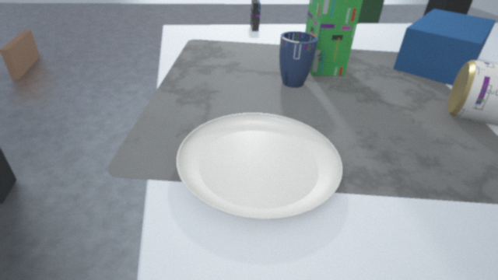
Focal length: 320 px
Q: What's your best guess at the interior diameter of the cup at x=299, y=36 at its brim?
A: 4.5 cm
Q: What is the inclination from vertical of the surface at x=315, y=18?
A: 0°
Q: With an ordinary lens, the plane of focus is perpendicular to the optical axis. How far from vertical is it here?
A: 36°
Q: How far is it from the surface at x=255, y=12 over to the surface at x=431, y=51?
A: 34.7 cm
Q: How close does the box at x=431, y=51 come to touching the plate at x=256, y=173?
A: 28.4 cm
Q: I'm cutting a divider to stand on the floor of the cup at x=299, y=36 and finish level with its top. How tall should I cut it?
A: 6.9 cm
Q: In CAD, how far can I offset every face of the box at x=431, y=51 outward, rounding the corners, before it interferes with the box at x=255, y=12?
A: 29.1 cm
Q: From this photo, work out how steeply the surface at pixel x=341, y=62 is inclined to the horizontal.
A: 90°
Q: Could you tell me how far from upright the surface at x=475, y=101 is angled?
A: 2°
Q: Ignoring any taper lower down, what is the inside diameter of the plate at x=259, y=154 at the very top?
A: 16.2 cm
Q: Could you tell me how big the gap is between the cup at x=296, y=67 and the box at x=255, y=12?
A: 23.0 cm
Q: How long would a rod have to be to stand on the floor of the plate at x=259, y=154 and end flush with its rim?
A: 1.2 cm
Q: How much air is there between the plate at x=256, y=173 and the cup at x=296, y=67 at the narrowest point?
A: 10.4 cm
